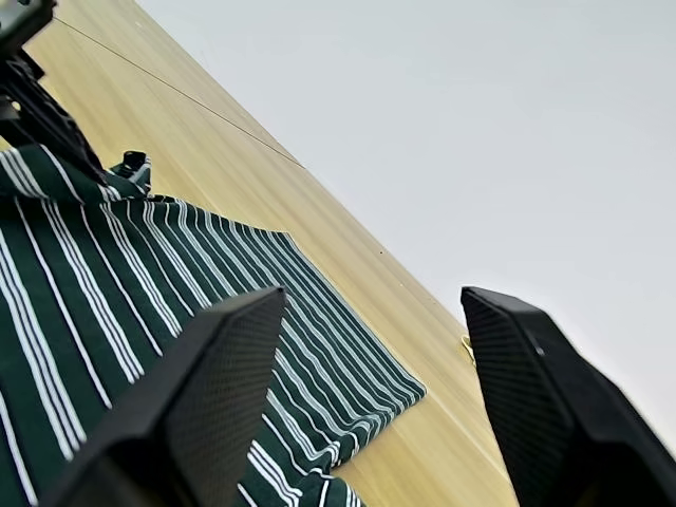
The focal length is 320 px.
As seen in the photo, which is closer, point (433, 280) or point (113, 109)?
point (113, 109)

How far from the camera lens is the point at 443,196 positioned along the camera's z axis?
69.5 cm

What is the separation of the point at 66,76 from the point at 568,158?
77.4cm

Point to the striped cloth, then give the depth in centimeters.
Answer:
[106, 275], 21.1 centimeters

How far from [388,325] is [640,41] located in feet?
2.219

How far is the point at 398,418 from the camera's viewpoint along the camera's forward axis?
33.5 cm

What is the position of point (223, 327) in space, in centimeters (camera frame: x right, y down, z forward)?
(-2.5, 1.2, 6.6)

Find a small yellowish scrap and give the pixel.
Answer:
[468,348]

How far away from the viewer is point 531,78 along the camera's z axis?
2.036 ft

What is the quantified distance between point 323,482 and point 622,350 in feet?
2.116

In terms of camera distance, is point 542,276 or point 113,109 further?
point 542,276

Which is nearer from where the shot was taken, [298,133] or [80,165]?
[80,165]

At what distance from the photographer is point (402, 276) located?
727 mm

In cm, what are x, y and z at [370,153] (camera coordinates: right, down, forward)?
(6.6, -27.3, 74.6)

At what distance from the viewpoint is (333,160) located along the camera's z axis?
78.0cm

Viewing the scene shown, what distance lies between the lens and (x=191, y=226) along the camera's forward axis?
0.315 meters

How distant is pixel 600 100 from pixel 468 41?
278 millimetres

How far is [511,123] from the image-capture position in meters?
0.635

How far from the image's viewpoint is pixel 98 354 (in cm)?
17.3
